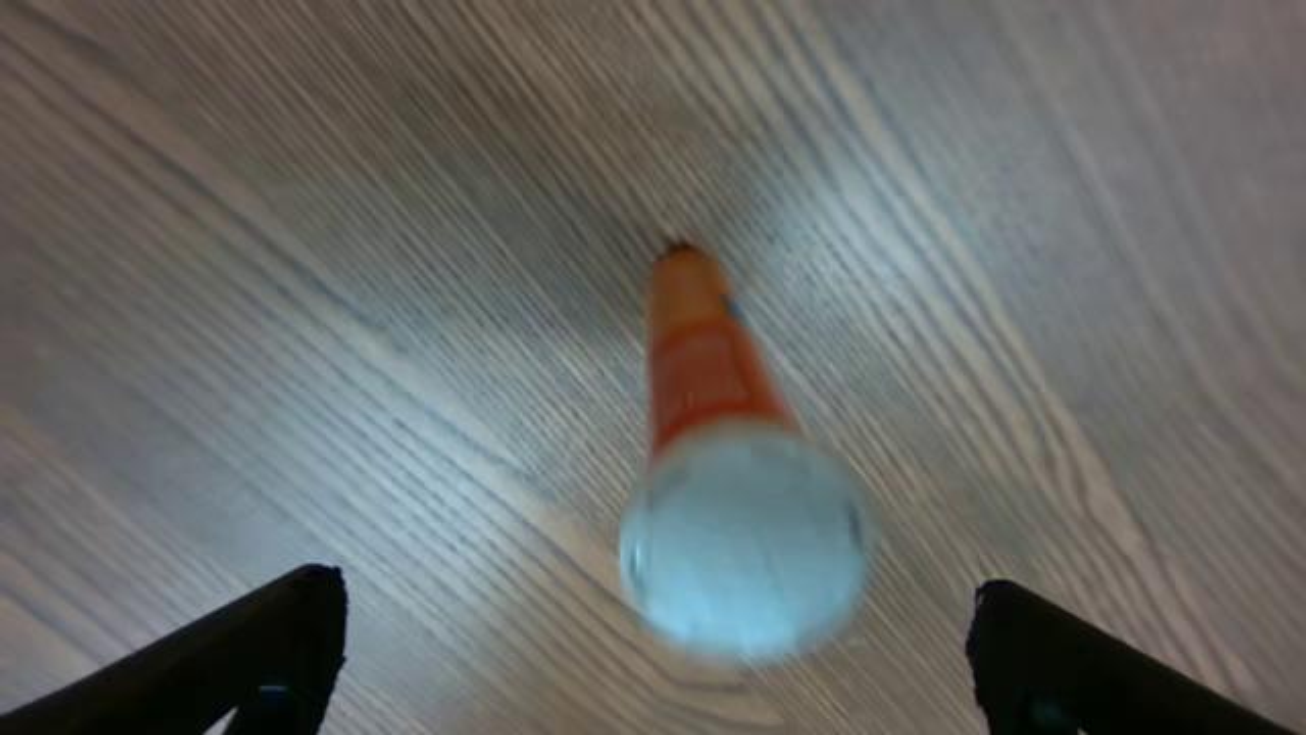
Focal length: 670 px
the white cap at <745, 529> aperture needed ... 3.4 cm
